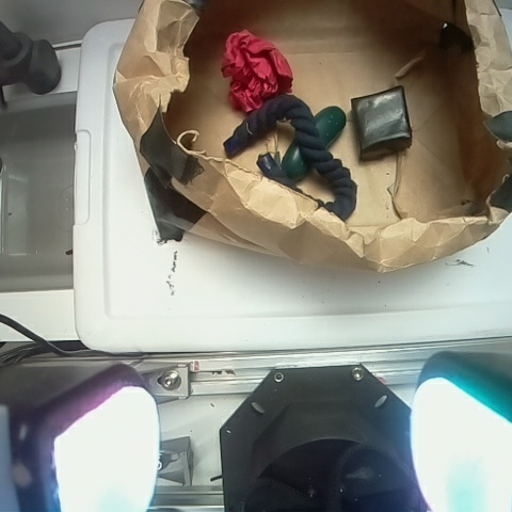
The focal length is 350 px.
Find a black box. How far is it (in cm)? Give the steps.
Location: (381, 120)
Edge pixels: (355, 128), (409, 118)
Apparent size = sqrt((409 - 355)**2 + (128 - 118)**2) = 55 px
Actual size ~ 4.2 cm
Distance from the camera = focal length * actual size / apparent size = 350 * 4.2 / 55 = 26.7 cm
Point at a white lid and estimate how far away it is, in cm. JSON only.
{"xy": [322, 298], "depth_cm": 28.6}
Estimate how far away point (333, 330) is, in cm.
28.3
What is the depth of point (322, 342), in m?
0.28
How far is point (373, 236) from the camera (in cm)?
17.9
